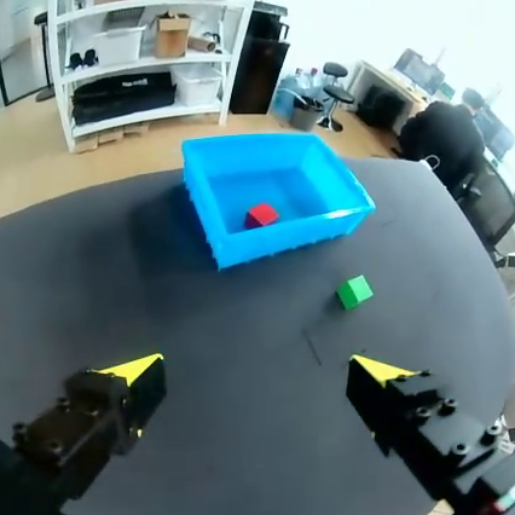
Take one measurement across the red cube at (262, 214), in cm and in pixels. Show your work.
True size ≈ 4.0 cm
Edges: (245, 223), (274, 209)
Size in pixels = √((274 - 245)² + (223 - 209)²) = 32 px
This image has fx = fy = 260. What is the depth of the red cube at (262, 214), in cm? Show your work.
Depth = focal length · true size / size in pixels = 260 · 4.0 / 32 = 32.5 cm
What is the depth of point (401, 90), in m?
1.638
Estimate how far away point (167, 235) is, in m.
0.308
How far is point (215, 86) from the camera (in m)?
1.390
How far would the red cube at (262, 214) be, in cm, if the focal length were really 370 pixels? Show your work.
Depth = focal length · true size / size in pixels = 370 · 4.0 / 32 = 46.2 cm
